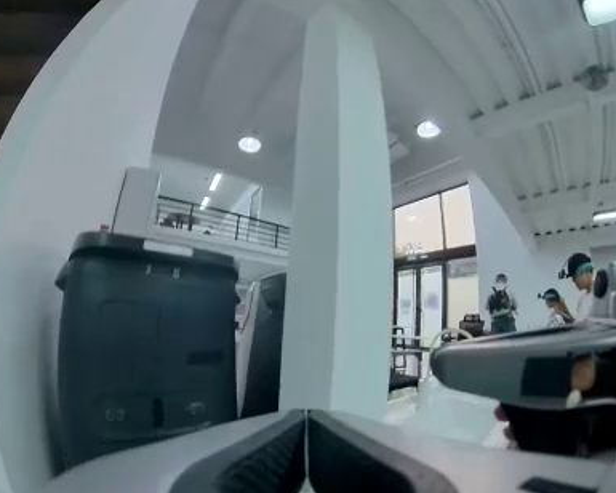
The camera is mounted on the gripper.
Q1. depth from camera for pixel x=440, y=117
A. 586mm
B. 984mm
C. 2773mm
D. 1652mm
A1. D. 1652mm

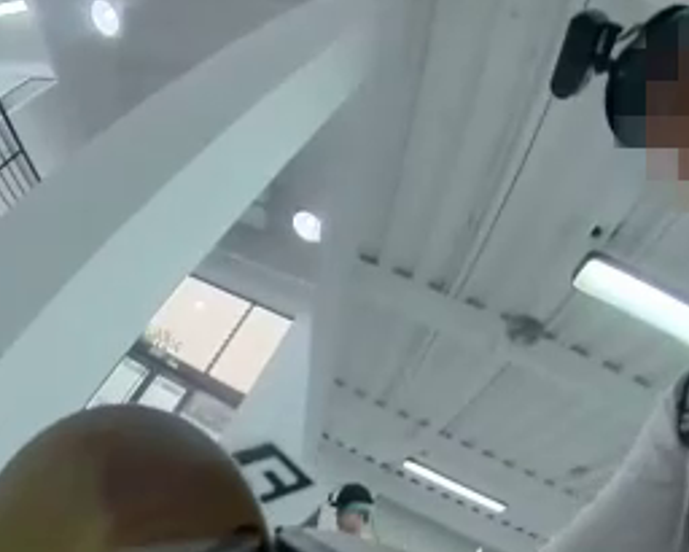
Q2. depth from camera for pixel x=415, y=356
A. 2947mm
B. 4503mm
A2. A. 2947mm

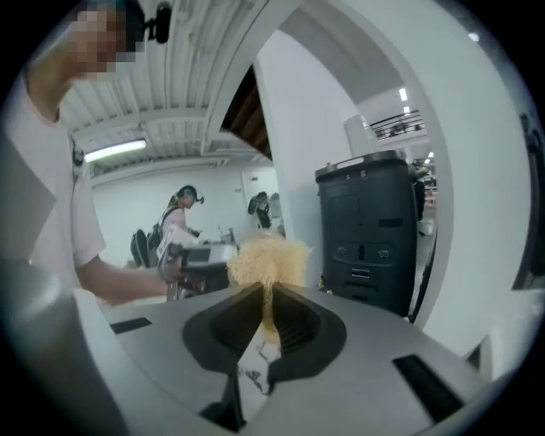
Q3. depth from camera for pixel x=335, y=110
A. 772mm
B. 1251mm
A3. B. 1251mm

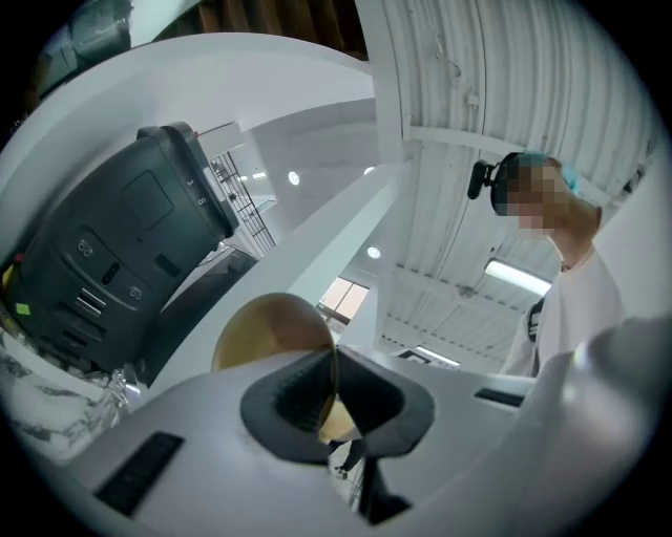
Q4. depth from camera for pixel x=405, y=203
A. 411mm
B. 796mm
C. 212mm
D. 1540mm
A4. D. 1540mm

